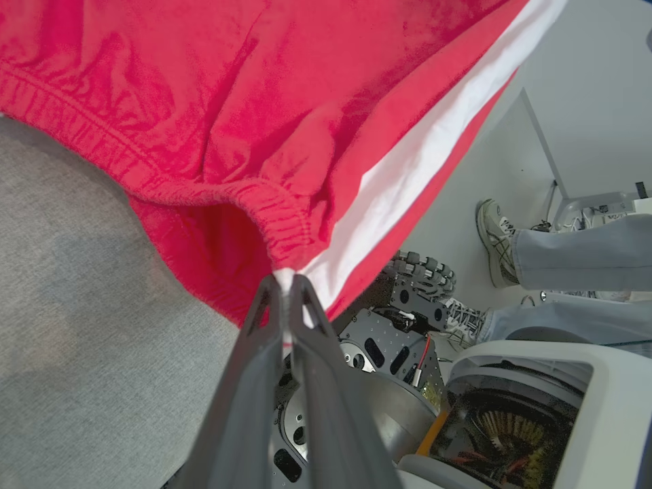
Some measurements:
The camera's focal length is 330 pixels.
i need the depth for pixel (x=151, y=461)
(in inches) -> 6.9 in, roughly.
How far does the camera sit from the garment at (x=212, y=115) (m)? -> The camera is 0.176 m from the garment at (x=212, y=115).
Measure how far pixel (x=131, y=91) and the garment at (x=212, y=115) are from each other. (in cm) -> approx 4.0 cm
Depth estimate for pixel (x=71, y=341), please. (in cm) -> 14.9 cm from the camera.
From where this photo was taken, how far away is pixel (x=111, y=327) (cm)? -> Somewhere near 16.3 cm.
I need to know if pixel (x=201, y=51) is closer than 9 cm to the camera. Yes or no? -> No
